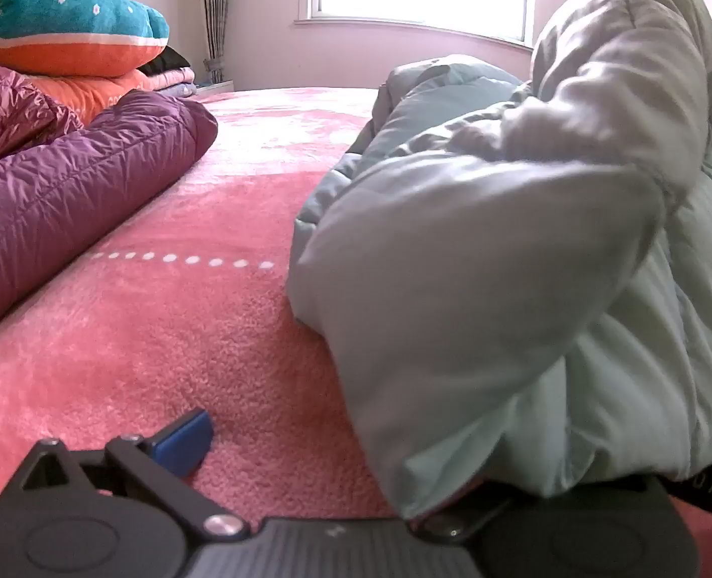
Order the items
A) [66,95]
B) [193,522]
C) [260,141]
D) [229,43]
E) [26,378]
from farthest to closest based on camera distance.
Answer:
[229,43] > [66,95] > [260,141] > [26,378] > [193,522]

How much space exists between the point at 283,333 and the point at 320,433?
0.183ft

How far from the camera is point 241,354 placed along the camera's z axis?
0.498 feet

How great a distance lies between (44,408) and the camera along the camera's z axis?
0.115 m

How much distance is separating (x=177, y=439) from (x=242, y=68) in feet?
7.622

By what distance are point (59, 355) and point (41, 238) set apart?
0.090m

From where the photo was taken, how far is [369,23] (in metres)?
1.728

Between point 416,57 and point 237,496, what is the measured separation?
7.343ft

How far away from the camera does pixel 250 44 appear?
70.72 inches

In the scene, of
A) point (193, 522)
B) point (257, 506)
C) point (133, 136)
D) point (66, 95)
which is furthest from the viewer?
point (66, 95)

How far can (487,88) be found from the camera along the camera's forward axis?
15.6cm

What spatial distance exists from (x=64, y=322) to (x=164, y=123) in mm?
200

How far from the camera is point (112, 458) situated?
7.2 cm

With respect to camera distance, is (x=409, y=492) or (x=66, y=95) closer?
(x=409, y=492)

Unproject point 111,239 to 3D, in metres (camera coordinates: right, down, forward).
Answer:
(-0.184, -0.042, 0.240)

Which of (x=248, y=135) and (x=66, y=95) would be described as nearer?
(x=248, y=135)

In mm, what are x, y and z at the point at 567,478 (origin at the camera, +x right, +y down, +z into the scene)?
(46, 39, 64)

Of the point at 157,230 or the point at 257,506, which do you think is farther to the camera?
the point at 157,230

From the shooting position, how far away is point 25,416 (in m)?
0.109

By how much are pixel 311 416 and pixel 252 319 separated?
0.204 ft

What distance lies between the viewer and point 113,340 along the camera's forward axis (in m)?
0.154

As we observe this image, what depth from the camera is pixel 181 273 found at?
0.201 meters

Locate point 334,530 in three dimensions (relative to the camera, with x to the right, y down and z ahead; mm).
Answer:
(-3, 43, 57)
